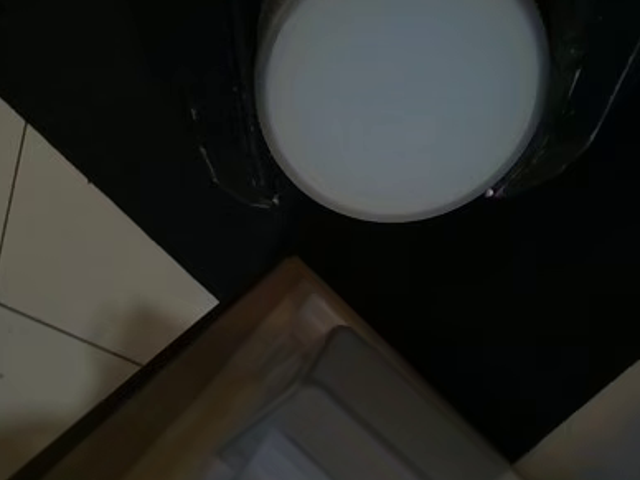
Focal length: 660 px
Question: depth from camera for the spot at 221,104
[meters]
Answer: 0.082 meters

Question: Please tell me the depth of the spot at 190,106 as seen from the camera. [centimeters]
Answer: 8.3 centimeters

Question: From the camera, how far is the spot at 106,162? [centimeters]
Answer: 73.6 centimeters

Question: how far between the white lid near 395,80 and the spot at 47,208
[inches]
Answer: 30.3 inches

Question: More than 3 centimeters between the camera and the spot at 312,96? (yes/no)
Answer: yes

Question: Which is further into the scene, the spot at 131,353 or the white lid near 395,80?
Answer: the spot at 131,353

